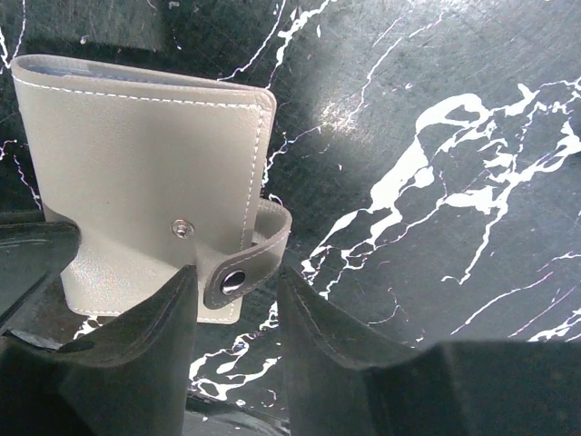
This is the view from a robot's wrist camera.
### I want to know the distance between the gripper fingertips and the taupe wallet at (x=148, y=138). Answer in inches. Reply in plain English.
About 2.4 inches.

